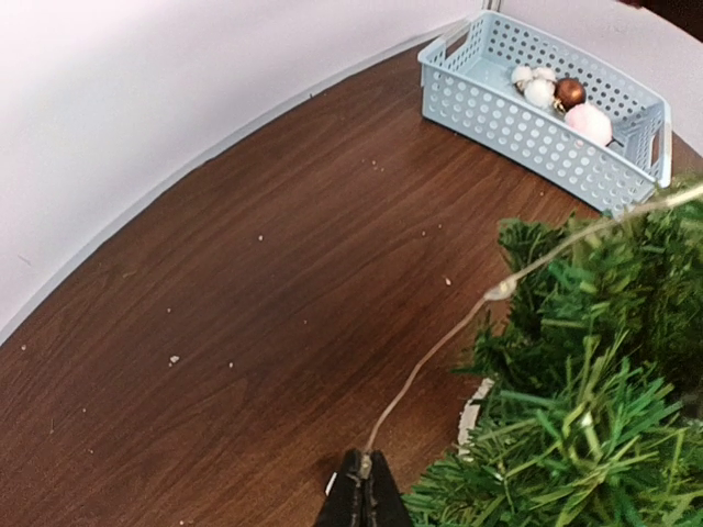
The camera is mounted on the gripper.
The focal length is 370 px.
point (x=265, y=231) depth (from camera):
0.35 m
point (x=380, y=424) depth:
0.27 m
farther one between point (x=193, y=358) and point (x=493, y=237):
point (x=493, y=237)
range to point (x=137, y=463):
0.25 m
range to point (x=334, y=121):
0.41 m
